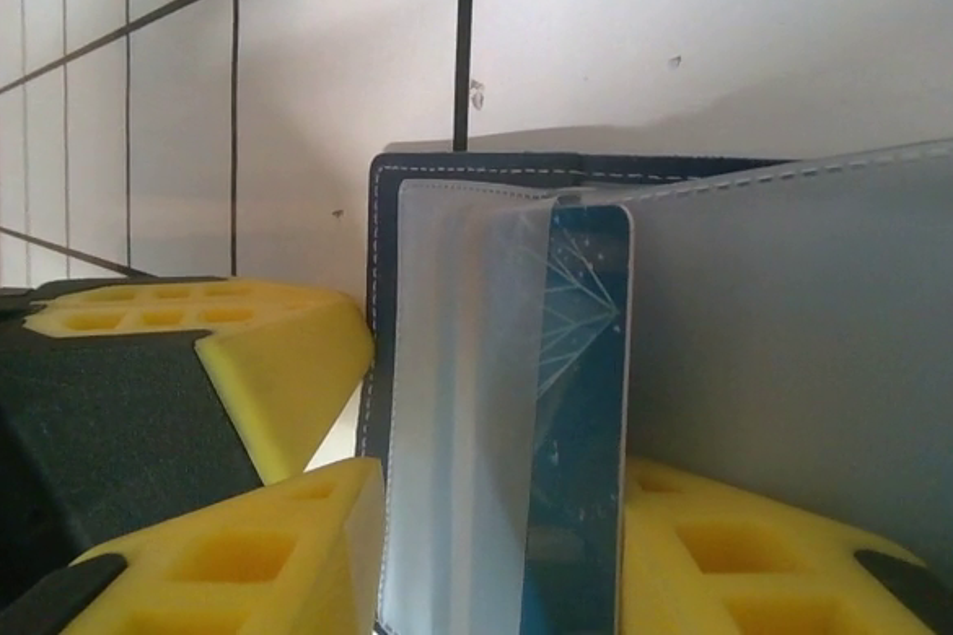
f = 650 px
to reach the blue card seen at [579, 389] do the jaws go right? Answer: yes
